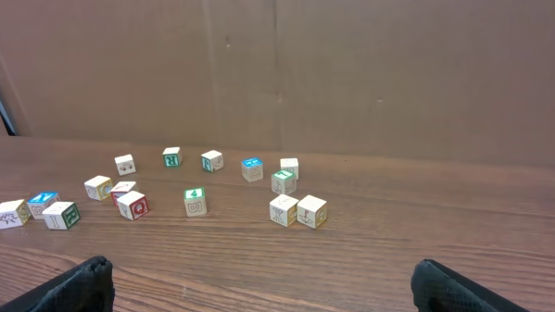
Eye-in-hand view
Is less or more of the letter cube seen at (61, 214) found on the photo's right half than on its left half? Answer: less
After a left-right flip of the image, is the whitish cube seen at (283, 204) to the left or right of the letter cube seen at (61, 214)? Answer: left
